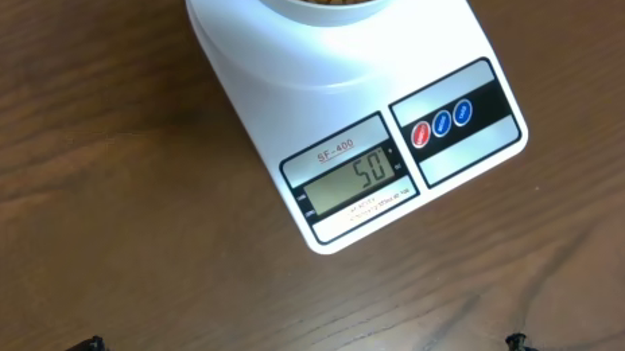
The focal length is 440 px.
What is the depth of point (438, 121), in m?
0.26
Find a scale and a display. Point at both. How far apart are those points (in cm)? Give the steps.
Scale: at (373, 101), depth ≈ 25.4 cm
Display: at (365, 171), depth ≈ 25.7 cm
Offset across the image ≈ 4.1 cm
Depth offset = 25.7 - 25.4 = 0.3 cm
Straight-line distance = sqrt(offset across the image^2 + depth offset^2) = sqrt(4.1^2 + 0.3^2) = 4.1 cm
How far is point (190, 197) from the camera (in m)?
0.27
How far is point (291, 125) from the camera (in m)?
0.25
